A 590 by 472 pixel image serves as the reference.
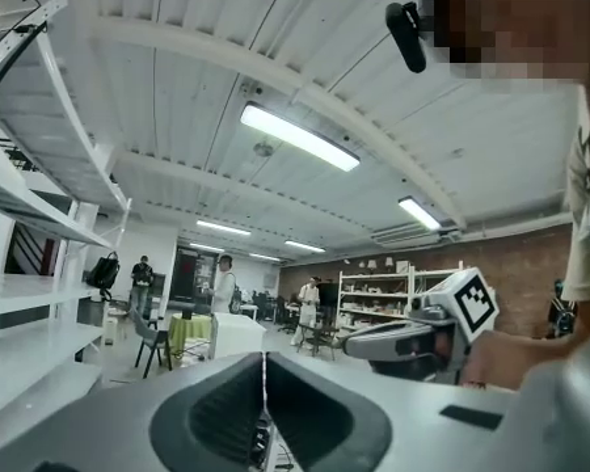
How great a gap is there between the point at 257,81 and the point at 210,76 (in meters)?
0.427

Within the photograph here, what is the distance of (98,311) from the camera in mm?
2916

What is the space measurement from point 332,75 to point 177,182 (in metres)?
3.030

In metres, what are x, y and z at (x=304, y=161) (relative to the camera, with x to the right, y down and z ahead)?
(0.147, -1.002, 2.626)

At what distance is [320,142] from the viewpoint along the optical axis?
1.722 m

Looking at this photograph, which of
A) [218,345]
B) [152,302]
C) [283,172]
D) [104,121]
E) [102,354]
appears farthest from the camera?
[152,302]

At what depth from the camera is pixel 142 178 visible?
9.764 ft

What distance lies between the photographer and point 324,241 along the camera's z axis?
18.249 feet

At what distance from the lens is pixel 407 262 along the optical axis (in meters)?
4.037

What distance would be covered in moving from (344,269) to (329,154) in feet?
13.375

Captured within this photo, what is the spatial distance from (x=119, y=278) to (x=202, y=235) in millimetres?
2695

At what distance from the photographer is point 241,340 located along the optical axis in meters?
0.953

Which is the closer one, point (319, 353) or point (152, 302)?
point (319, 353)

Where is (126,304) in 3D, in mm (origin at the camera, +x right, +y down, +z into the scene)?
(-4463, 1817, 3925)

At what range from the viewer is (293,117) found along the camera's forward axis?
189.9 cm

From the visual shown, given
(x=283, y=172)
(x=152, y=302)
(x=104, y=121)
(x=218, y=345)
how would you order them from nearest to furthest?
(x=218, y=345) → (x=104, y=121) → (x=283, y=172) → (x=152, y=302)

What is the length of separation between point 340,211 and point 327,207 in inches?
12.50

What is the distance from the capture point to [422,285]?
3943 mm

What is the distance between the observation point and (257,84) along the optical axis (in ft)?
5.006

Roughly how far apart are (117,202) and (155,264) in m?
4.113

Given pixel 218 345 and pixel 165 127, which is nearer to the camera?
pixel 218 345

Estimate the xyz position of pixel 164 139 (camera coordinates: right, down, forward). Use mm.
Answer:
(-1661, -1318, 2129)

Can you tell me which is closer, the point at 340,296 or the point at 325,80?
the point at 325,80
